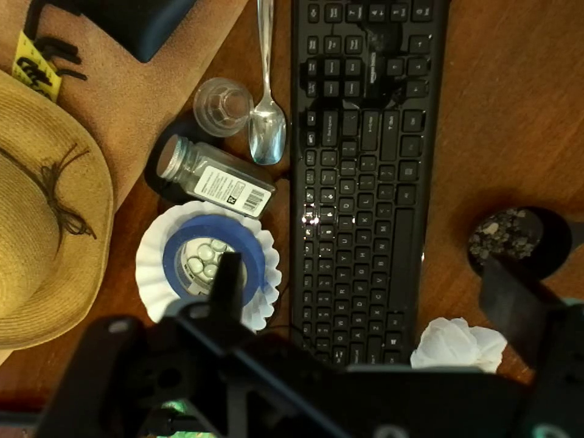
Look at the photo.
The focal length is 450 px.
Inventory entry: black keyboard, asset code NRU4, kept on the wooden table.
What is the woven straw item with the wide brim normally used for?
It is a hat, normally worn on the head to shade the face from the sun.
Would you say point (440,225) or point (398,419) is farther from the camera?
point (440,225)
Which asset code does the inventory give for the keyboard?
The inventory lists the keyboard under asset code NRU4.
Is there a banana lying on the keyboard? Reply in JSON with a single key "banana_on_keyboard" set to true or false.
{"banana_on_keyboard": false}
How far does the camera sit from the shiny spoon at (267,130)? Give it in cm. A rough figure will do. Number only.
42
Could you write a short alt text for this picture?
A cluttered wooden table seen from above, with a black keyboard, a straw hat, a metal spoon and a glass jar.
